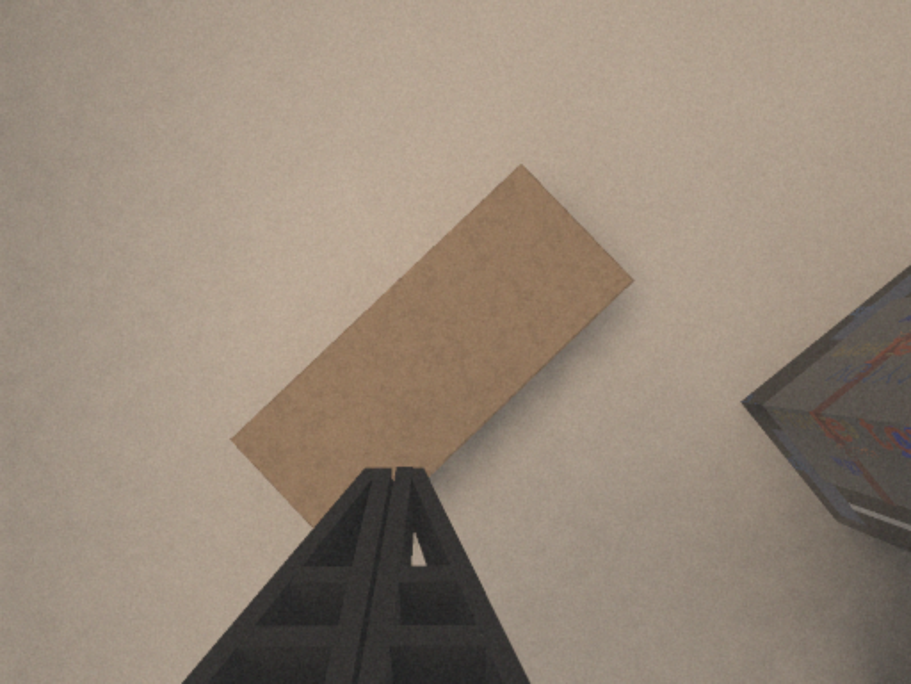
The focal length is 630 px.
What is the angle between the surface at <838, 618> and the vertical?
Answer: 90°
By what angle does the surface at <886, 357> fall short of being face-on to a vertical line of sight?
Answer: 90°
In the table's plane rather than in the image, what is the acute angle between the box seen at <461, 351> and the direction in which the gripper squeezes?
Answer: 43°
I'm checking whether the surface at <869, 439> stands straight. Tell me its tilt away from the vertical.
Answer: 0°
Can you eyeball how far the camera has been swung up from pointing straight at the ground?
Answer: 2°
